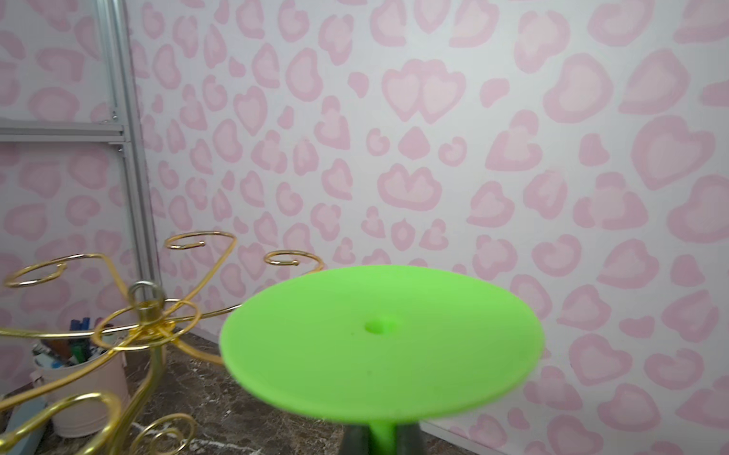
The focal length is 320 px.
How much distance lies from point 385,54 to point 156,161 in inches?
20.89

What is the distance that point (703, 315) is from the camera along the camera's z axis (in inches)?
14.35

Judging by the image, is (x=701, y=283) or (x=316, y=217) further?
(x=316, y=217)

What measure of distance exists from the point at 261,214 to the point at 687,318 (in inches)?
25.74

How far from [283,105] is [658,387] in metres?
0.671

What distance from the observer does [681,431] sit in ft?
1.293

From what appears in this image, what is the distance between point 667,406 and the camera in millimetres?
397

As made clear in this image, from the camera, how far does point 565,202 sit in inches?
16.07

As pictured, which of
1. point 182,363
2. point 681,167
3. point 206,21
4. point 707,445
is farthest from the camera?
point 182,363

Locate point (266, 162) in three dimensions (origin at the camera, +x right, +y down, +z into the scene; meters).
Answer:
(-0.175, -0.107, 0.594)

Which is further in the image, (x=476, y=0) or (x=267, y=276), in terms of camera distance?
(x=267, y=276)

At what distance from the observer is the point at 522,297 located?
452 mm

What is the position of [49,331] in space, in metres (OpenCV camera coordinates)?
(-0.609, 0.190, 0.639)

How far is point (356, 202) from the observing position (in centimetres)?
53.5

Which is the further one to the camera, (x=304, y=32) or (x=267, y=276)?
(x=267, y=276)

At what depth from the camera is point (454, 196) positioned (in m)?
0.467

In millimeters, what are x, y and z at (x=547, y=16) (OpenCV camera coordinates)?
(218, -234, 385)

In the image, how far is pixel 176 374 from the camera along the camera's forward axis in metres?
0.604

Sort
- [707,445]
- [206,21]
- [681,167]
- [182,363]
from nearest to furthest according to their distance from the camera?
[681,167], [707,445], [206,21], [182,363]

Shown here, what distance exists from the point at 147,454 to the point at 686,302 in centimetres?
74.2

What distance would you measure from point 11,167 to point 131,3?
1.119 ft

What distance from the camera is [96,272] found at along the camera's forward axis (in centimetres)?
69.5

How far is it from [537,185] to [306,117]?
36.6 cm
